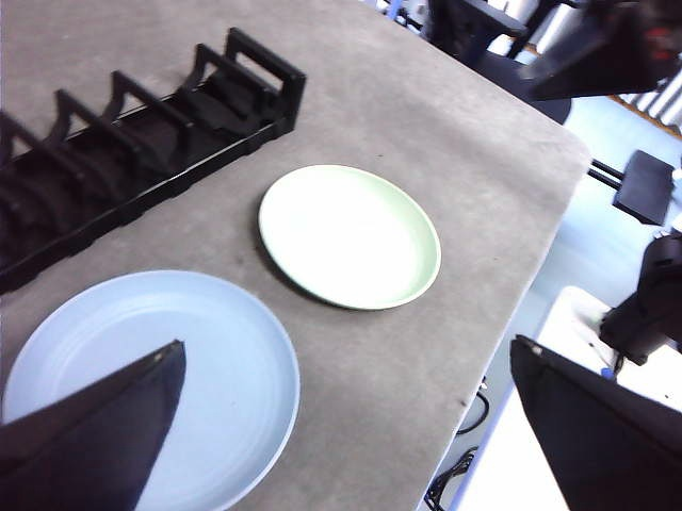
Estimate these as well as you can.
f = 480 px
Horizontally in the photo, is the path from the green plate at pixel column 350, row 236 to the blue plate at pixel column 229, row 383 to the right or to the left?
left
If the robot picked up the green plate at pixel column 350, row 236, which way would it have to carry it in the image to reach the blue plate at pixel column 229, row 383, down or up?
down
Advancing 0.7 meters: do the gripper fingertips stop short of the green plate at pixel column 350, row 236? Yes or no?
no
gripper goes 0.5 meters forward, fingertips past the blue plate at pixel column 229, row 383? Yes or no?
yes
